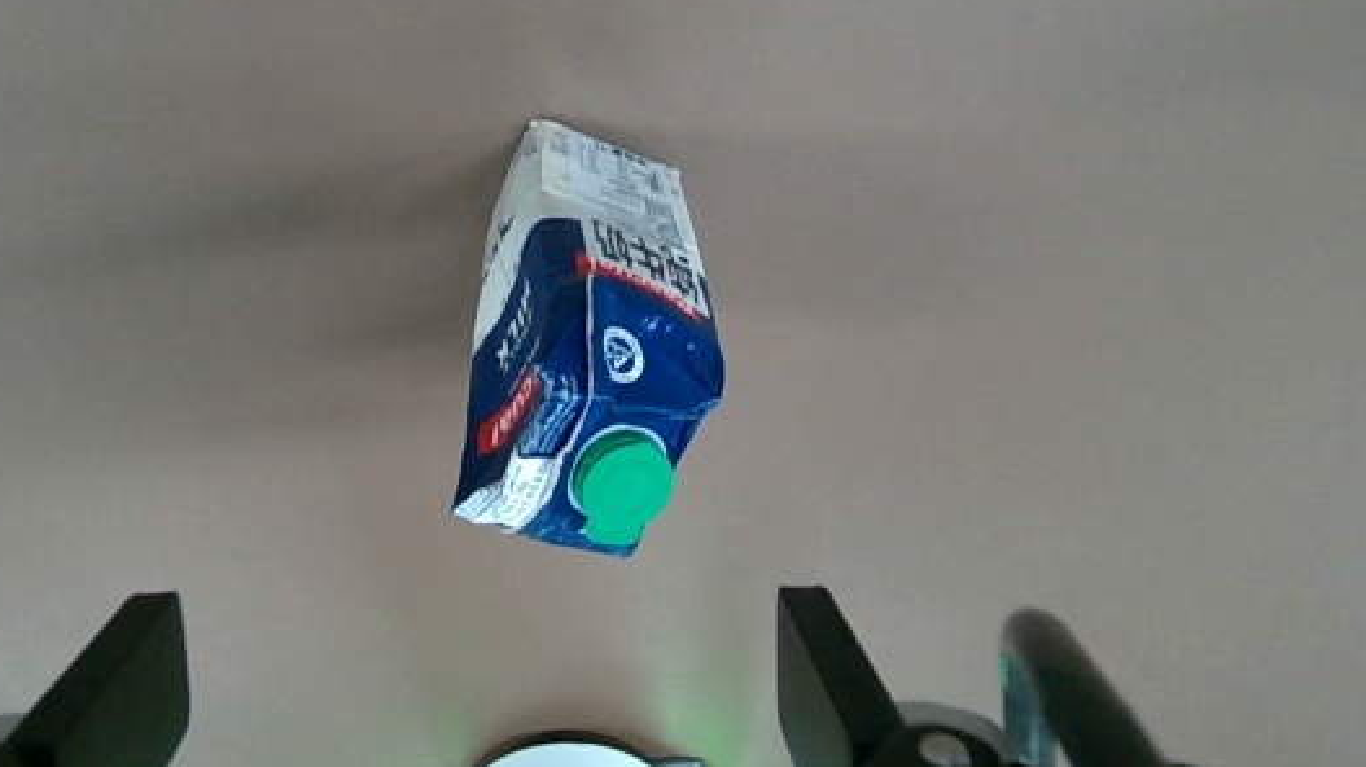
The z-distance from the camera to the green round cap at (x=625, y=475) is 31.0 cm.
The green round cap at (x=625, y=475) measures 3.2 cm across.
